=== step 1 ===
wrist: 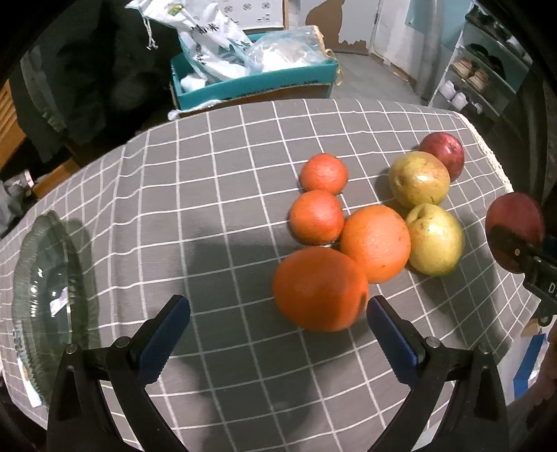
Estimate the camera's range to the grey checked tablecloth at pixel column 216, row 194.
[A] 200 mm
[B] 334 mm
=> A
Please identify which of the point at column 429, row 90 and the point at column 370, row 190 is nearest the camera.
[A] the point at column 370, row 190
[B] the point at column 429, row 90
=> A
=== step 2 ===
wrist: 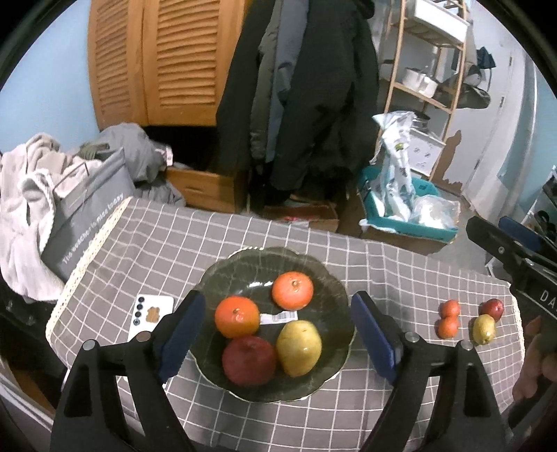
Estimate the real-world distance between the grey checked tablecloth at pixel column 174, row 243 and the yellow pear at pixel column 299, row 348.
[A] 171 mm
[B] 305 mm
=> B
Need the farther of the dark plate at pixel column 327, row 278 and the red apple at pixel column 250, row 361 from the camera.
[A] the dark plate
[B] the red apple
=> A
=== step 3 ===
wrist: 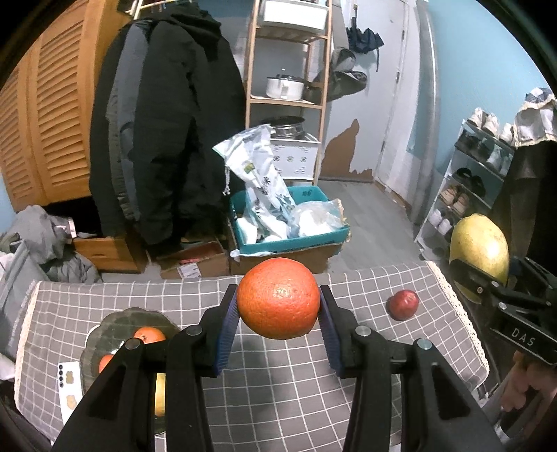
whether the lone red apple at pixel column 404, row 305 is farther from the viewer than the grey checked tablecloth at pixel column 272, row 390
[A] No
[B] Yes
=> B
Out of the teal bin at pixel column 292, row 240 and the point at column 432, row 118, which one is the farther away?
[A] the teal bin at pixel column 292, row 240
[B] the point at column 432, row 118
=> B
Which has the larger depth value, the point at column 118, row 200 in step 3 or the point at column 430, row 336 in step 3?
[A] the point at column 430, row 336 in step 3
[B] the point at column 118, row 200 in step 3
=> B
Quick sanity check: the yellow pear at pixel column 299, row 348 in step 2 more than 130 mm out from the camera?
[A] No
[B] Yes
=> B
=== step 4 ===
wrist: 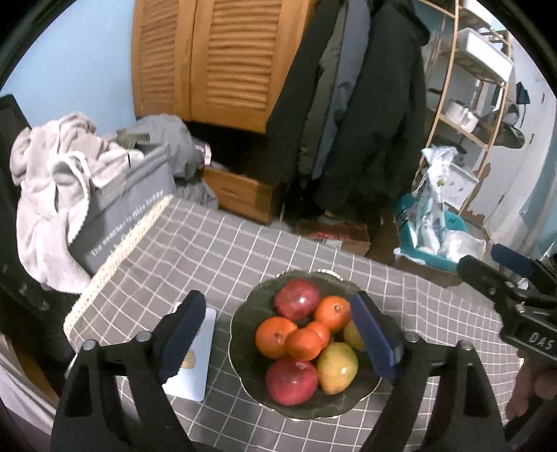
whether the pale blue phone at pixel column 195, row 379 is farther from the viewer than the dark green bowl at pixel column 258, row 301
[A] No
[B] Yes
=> A
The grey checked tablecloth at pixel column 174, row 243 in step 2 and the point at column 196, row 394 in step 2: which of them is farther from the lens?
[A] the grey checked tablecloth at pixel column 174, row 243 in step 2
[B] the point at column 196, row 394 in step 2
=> A
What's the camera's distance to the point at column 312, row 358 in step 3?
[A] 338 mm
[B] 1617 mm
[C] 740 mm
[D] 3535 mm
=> A
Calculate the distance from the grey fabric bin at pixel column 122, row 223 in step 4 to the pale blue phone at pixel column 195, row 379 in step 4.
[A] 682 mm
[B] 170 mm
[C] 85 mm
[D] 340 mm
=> D
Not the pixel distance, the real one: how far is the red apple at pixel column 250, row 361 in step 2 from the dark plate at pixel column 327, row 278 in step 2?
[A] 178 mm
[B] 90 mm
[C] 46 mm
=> A
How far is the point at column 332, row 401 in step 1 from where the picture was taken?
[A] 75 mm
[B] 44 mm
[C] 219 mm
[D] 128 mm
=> D
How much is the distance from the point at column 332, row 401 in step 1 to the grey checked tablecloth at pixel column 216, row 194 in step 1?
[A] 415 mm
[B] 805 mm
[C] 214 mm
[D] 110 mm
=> C
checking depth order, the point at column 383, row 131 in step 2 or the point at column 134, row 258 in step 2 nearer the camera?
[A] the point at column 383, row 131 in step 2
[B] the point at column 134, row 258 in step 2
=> B
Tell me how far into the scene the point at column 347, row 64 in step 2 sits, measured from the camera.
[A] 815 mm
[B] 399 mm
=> B
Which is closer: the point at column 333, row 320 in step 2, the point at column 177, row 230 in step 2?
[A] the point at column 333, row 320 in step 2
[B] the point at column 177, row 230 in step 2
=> A
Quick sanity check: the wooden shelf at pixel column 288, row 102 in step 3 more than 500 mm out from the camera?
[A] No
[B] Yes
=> B
